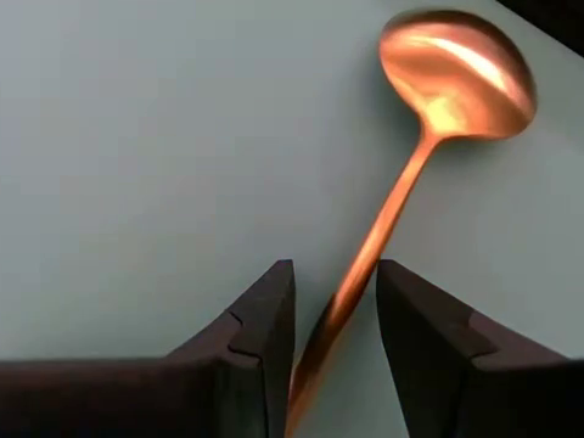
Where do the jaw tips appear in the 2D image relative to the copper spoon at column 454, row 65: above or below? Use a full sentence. The jaw tips appear below the copper spoon at column 454, row 65 in the 2D image.
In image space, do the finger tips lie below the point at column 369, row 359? No.
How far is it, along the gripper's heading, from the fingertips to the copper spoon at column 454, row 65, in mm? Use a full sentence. Moving straight along its axis, the tool tip reaches the level of the copper spoon at column 454, row 65 after 23 millimetres.
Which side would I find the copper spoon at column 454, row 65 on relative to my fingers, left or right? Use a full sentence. To bring the tool in line with the copper spoon at column 454, row 65, nudge it right.
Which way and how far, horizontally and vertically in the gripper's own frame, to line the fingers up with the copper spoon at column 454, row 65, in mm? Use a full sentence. The alignment correction needed for the copper spoon at column 454, row 65 in the tool frame is 36 millimetres right and 57 millimetres up.
